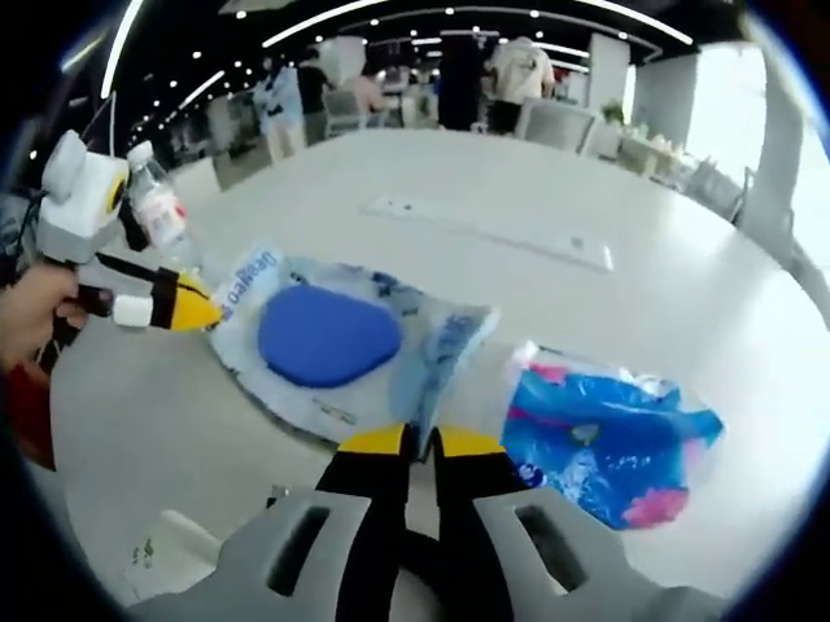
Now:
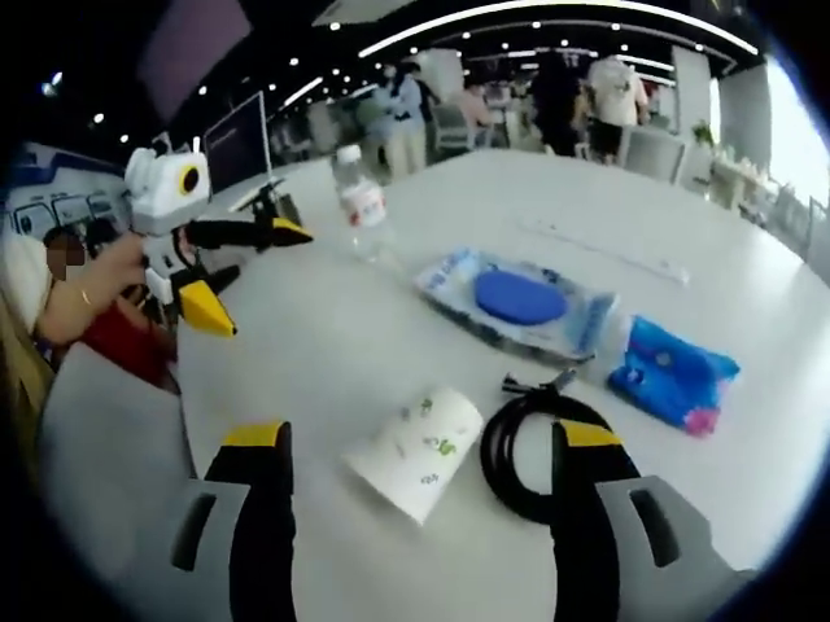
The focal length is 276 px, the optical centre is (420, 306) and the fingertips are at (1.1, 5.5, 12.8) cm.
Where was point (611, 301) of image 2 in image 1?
[478, 324]
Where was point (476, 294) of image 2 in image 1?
[258, 336]
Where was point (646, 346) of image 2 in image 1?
[552, 420]
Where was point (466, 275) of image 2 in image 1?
[259, 299]
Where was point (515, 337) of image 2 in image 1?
[296, 418]
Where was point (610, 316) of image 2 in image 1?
[475, 355]
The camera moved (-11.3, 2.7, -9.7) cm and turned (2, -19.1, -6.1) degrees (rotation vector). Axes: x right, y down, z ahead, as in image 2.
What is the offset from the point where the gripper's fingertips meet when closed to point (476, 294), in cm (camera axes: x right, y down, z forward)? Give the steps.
Match in image 1: (258, 336)
Lens distortion: too large to triangulate
Depth ≈ 29.0 cm
Right of the camera = (x - centre x) · depth / focal length = (476 - 420) · 29.0 / 276 = 5.9 cm
Down from the camera = (y - centre y) · depth / focal length = (294 - 306) · 29.0 / 276 = -1.3 cm
From the fingertips = (right, down, depth) - fingertips = (5.9, -1.3, 29.0) - (1.1, 5.5, 12.8) = (4.8, -6.8, 16.2) cm
Between the fingers? no
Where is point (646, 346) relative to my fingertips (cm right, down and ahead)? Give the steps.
Match in image 1: (552, 420)
Lens distortion: significant, but it mostly cancels in the depth
With the camera's turn undone = (552, 420) rotated by (-2, 19.1, 6.1) degrees = (678, 486)
Disparity in y = 486 - 346 = 140 px
Pixels from centre = 486 - 306 = 180 px
Depth = (focal length · move down - pixels from centre · move ahead) / disparity = (276 · 2.7 - 180 · (-9.7)) / 140 = (745.2 - (-1746)) / 140 = 2491.2 / 140 = 17.8 cm
Right of the camera ≈ 19.6 cm
Down from the camera ≈ 3.5 cm
From the fingertips = (right, down, depth) - fingertips = (19.6, 3.5, 17.8) - (1.1, 5.5, 12.8) = (18.5, -2.0, 5.0) cm
Between the fingers? no
